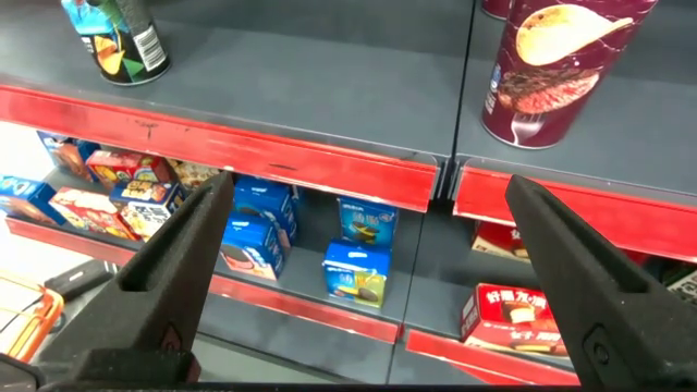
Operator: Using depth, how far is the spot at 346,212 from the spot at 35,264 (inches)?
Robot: distance from the spot at 346,212 to the spot at 35,264 is roughly 56.1 in
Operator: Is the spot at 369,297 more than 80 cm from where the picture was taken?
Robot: no
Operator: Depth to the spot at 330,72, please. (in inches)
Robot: Relative to the camera, the spot at 330,72 sits at a depth of 13.9 in.
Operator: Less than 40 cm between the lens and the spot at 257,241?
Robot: no
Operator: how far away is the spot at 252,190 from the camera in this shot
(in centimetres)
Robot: The distance between the lens and the spot at 252,190 is 54.5 cm.
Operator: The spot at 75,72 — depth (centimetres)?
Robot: The estimated depth of the spot at 75,72 from the camera is 37.2 cm.
